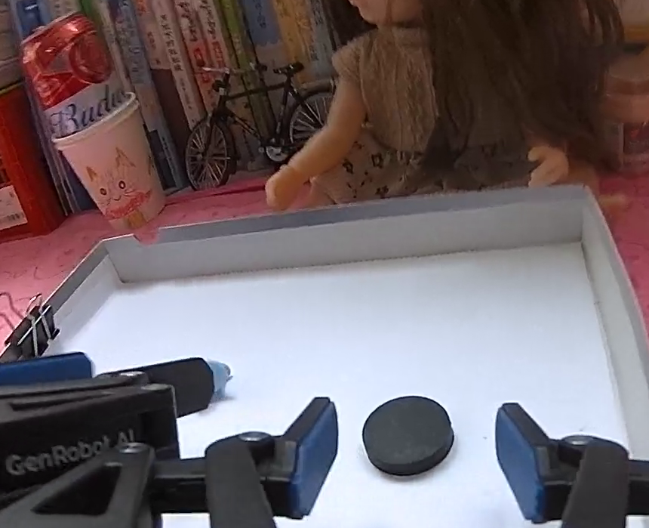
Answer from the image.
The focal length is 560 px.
What's the camera depth reading for the red can at column 68, row 76? (Unit: cm)
Around 38.4cm
Depth of the black round disc at column 406, row 433 from the viewer? (Unit: cm)
Around 19.8cm
Could you figure out which of the cat-printed paper cup at column 115, row 173 and pixel column 90, row 305 is farther away?
The cat-printed paper cup at column 115, row 173
Pixel column 438, row 265 from the black round disc at column 406, row 433, distance? (Unit: cm)
Around 11.5cm
how far away is the red can at column 68, row 76 from the cat-printed paper cup at column 115, row 173
(Unit: cm)
Around 8.8cm
Depth of pixel column 618, row 192 from the viewer? (Unit: cm)
Around 31.0cm
